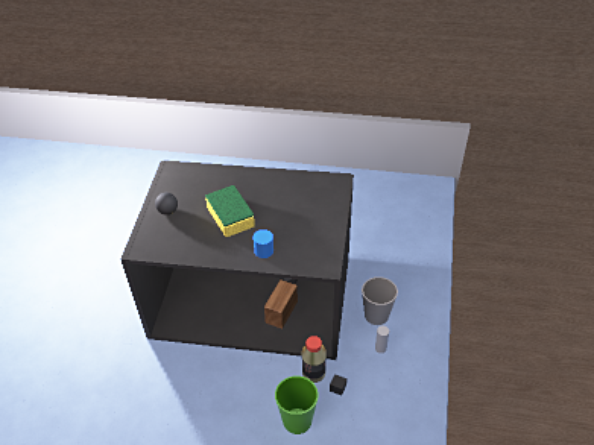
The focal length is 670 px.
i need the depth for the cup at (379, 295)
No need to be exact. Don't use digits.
Five feet.

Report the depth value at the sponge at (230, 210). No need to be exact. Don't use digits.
Four feet.

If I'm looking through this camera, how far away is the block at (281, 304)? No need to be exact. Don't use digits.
Five feet.

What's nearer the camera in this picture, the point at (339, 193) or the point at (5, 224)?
The point at (339, 193).

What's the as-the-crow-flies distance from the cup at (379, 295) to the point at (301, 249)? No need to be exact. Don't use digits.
One foot.

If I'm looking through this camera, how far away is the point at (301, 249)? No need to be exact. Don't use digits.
Four feet.

